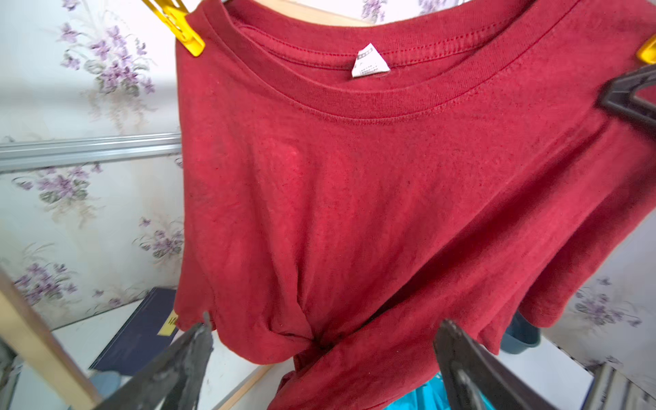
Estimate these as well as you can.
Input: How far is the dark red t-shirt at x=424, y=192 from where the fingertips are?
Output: 14.6 centimetres from the fingertips.
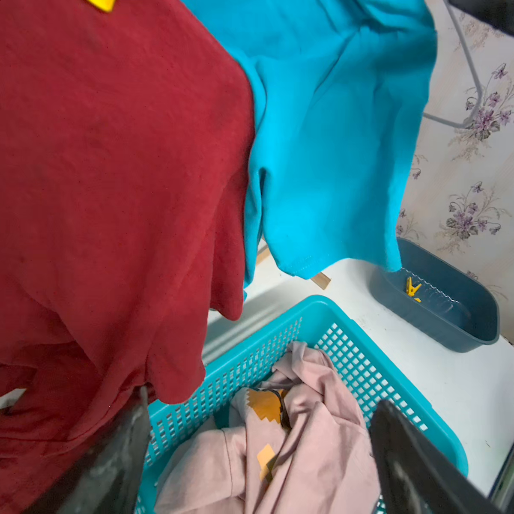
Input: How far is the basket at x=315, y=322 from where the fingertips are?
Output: 36.2 centimetres from the fingertips.
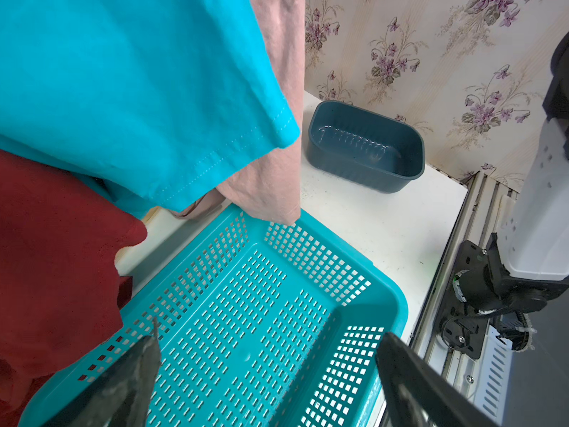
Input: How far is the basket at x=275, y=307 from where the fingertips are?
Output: 29.8 centimetres from the fingertips.
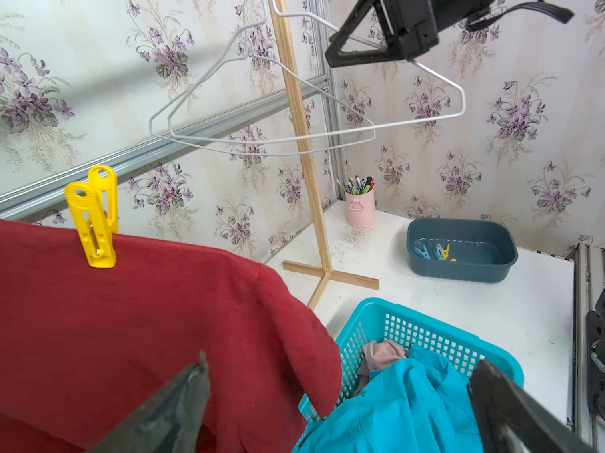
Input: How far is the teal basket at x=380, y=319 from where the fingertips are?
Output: 43.2 centimetres from the fingertips.
